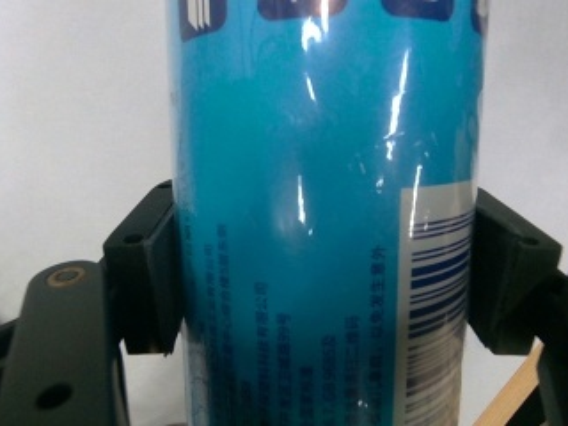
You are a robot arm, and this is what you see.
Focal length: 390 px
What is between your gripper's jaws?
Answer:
A shiny blue cylindrical container with printed text is between the jaws.
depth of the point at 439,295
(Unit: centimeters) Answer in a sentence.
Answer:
It's 7.1cm away.
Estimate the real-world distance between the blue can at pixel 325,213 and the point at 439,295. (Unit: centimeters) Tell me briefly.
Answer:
Roughly 2.8cm.
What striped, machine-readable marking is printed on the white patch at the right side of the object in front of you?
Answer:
Barcode
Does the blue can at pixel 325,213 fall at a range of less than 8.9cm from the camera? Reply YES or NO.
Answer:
YES.
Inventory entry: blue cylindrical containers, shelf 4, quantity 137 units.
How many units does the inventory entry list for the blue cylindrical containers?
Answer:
137 units
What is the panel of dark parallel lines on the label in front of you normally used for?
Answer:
It is normally scanned to identify the product.
